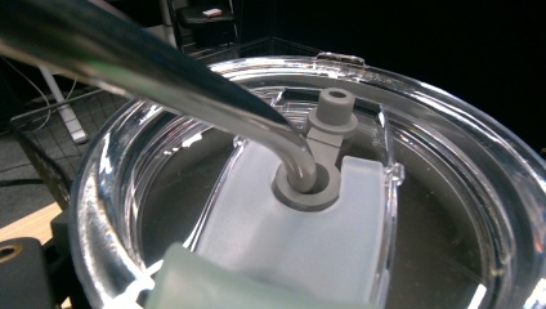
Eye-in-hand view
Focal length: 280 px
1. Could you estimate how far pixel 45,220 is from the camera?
About 13.9 inches.
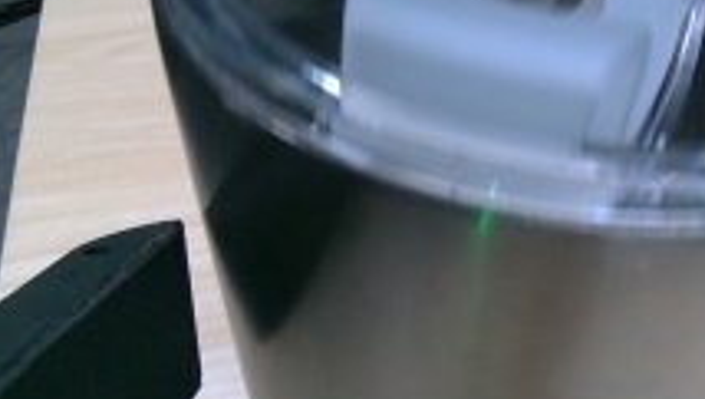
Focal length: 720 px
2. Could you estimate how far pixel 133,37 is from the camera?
About 14.1 inches.
